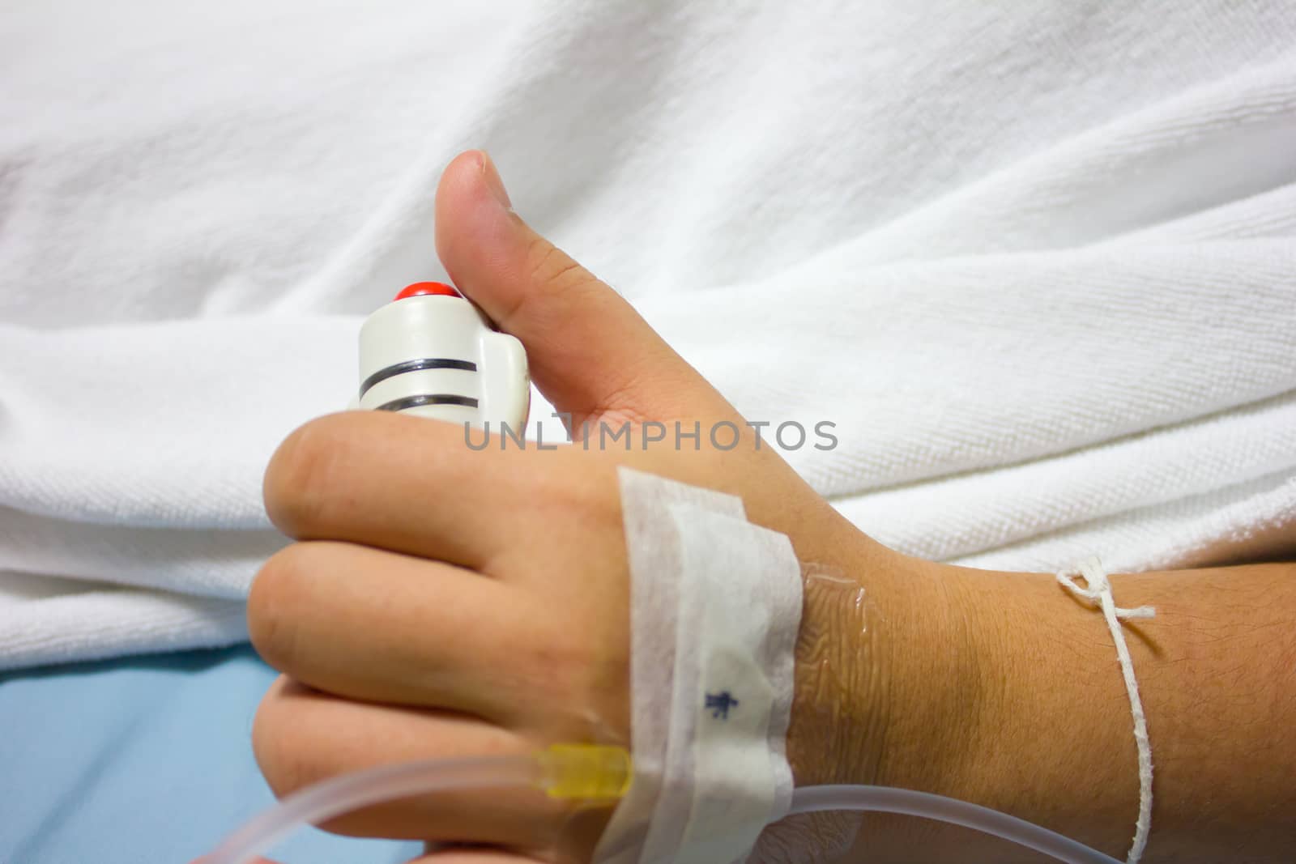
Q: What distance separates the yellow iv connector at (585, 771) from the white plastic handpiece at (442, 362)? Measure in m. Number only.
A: 0.097
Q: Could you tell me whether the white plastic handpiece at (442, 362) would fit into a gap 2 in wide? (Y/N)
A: Y
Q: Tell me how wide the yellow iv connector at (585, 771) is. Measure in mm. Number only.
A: 10
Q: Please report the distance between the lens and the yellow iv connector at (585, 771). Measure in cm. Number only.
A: 18.2
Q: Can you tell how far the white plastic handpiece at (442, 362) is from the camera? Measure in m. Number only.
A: 0.221
